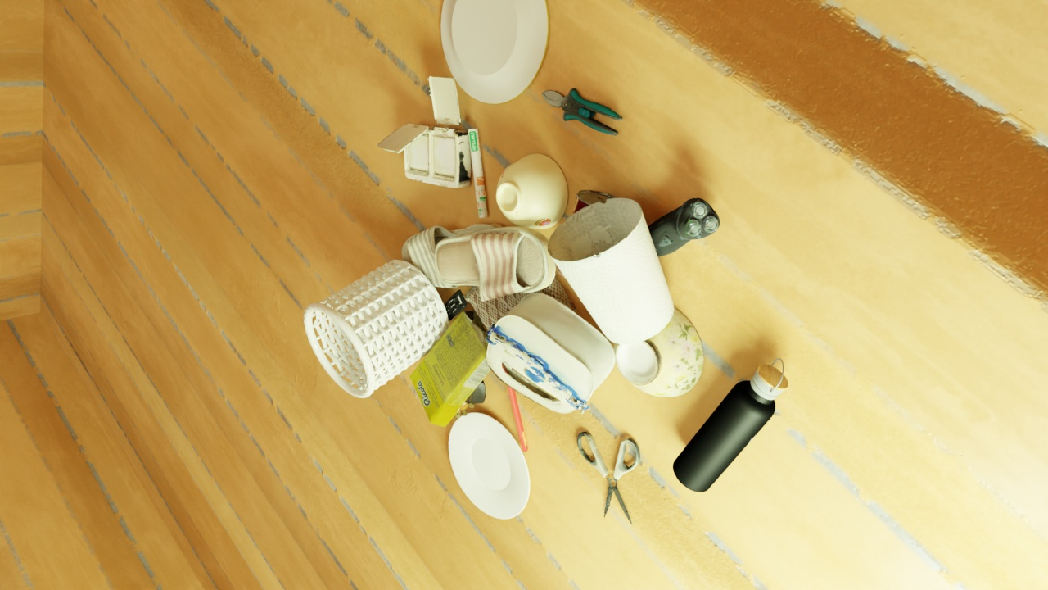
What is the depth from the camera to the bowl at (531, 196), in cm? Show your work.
Opposite edges: (533, 153), (533, 229)
Physical span across the line of sight: about 11.6 cm
Apparent span = 229 - 153 = 76 px
Focal length: about 750 px
Depth = focal length * physical span / apparent span = 750 * 11.6 / 76 = 114.5 cm
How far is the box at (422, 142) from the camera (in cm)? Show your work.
Opposite edges: (430, 76), (430, 184)
Physical span across the line of sight: about 18.1 cm
Apparent span = 184 - 76 = 108 px
Depth = focal length * physical span / apparent span = 750 * 18.1 / 108 = 125.7 cm
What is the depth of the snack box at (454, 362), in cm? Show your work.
Opposite edges: (484, 332), (424, 410)
Physical span across the line of sight: about 17.4 cm
Apparent span = sqrt((484 - 424)^2 + (410 - 332)^2) = 98 px
Depth = focal length * physical span / apparent span = 750 * 17.4 / 98 = 133.2 cm
